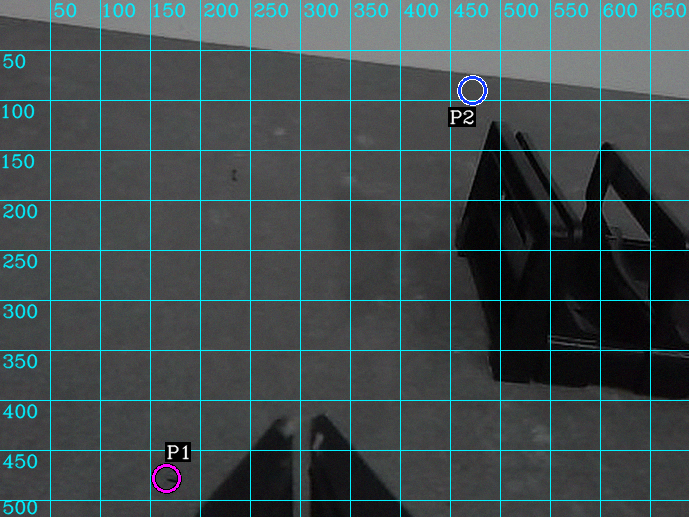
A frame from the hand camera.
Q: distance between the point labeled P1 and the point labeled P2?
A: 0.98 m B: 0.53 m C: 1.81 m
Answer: B
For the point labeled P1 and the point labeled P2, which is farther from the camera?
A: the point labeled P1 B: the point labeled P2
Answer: B
